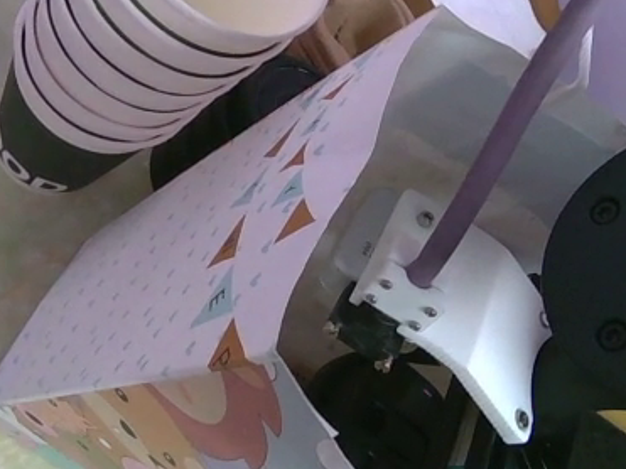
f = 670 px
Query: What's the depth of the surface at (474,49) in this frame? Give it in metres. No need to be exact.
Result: Around 0.16 metres.
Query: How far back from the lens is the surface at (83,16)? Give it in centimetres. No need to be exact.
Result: Around 22 centimetres.
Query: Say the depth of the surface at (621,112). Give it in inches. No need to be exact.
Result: Around 31 inches.
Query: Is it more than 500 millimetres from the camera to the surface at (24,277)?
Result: Nope.
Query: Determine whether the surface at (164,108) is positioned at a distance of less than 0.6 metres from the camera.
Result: Yep.
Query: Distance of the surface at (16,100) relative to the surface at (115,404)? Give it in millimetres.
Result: Around 173 millimetres.
